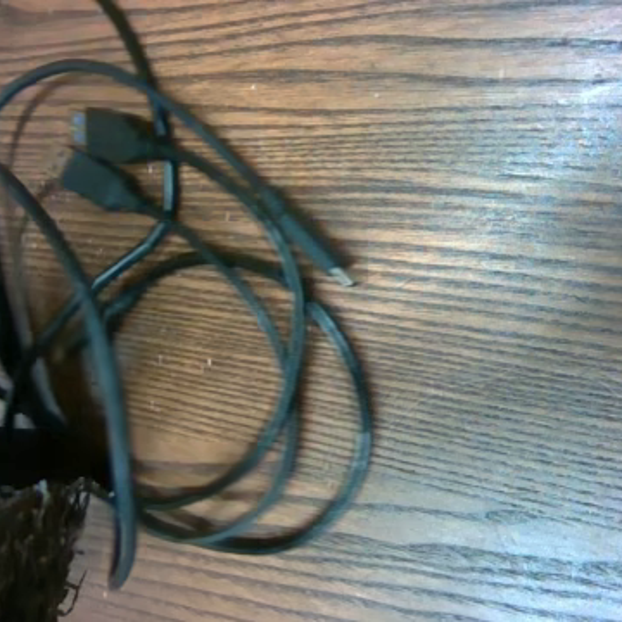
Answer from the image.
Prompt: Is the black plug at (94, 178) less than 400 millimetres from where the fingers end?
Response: Yes

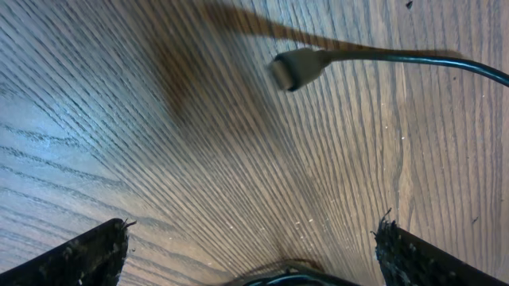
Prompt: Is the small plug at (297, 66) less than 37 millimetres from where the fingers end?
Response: No

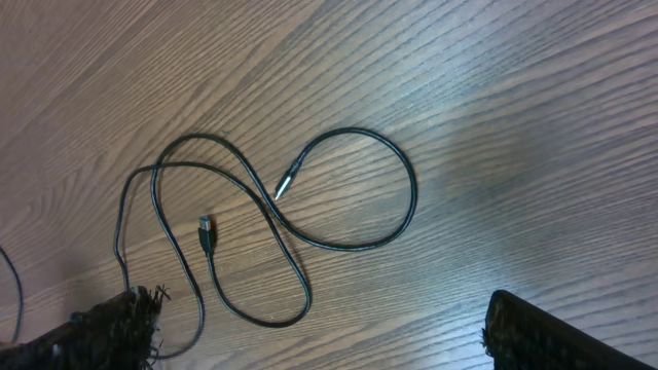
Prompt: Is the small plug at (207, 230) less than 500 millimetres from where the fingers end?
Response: Yes

